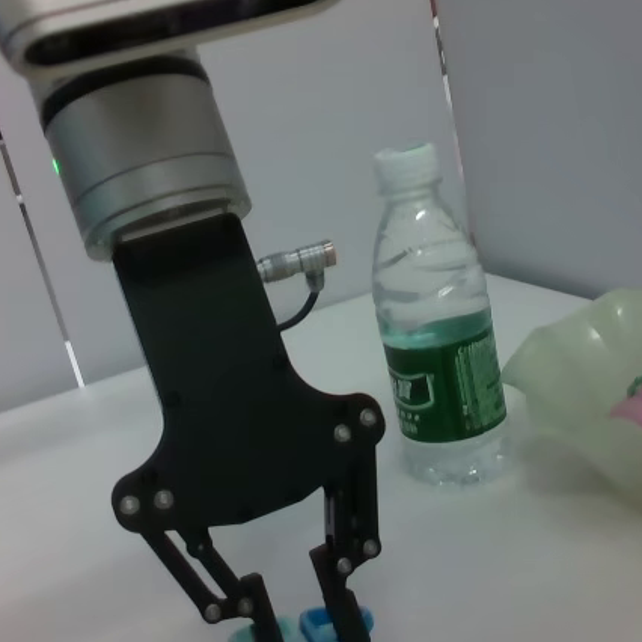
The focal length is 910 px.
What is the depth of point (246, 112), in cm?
81.2
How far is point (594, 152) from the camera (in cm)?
69.8
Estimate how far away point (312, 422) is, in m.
0.285
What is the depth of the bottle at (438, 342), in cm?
47.8
